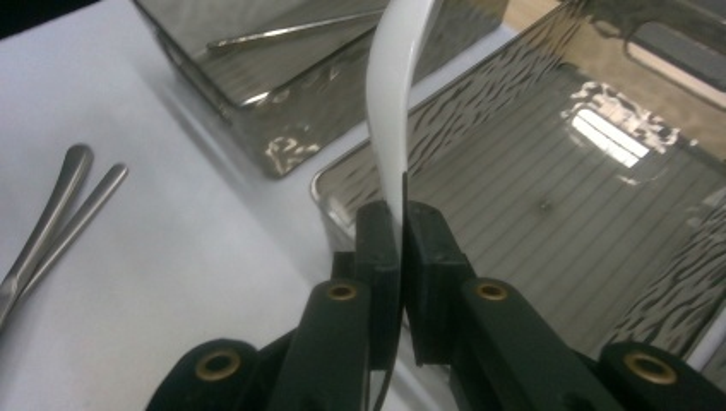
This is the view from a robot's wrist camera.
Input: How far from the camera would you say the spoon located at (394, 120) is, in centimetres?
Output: Around 9.6 centimetres.
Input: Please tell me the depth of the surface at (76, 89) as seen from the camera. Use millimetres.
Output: Around 308 millimetres.
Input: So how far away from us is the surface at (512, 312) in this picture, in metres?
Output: Around 0.062 metres.
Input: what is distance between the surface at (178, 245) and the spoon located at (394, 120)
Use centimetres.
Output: Around 20.1 centimetres.
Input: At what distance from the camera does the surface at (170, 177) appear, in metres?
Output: Around 0.267 metres.
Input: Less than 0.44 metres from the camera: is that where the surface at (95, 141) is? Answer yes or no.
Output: Yes.
